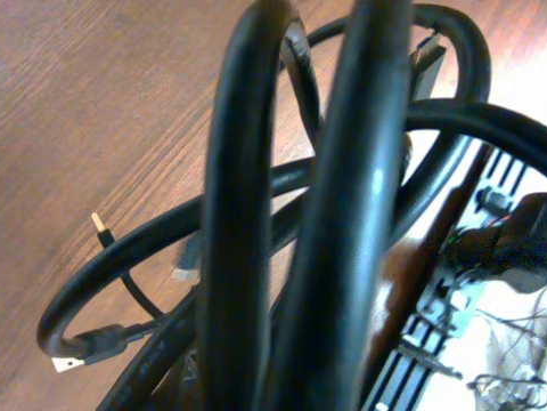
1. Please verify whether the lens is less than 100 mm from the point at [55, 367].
No
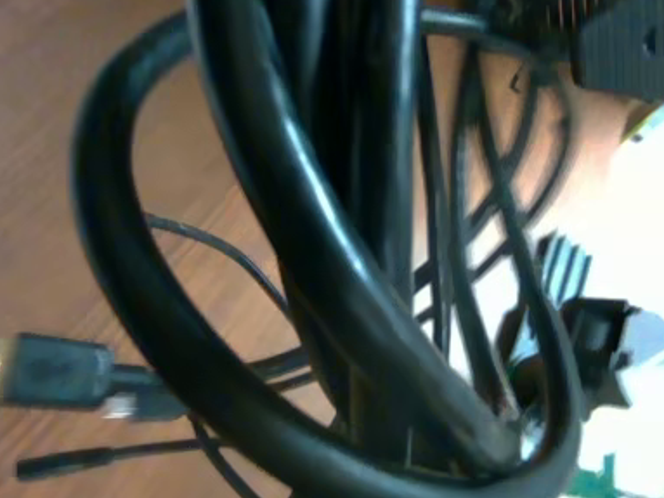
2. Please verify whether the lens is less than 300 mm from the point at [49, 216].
No
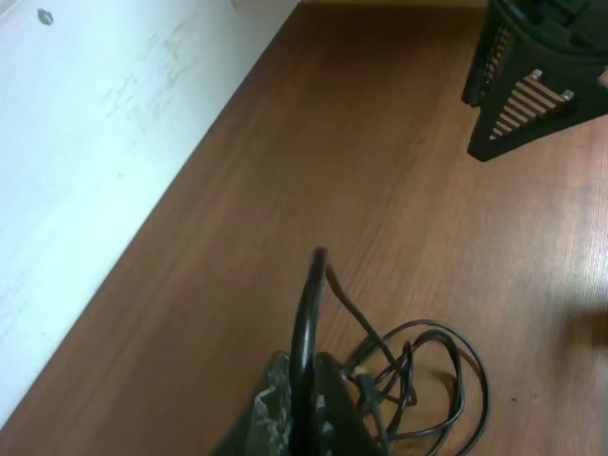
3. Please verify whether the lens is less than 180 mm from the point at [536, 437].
No
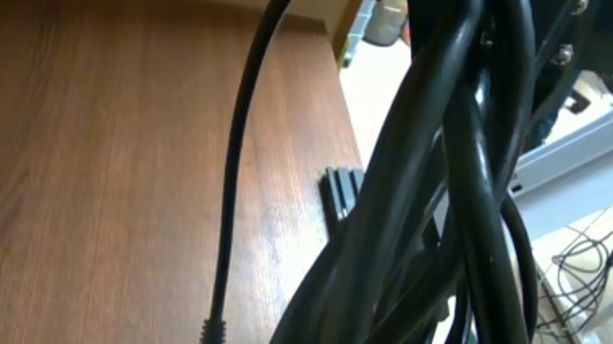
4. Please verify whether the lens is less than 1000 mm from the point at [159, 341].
Yes
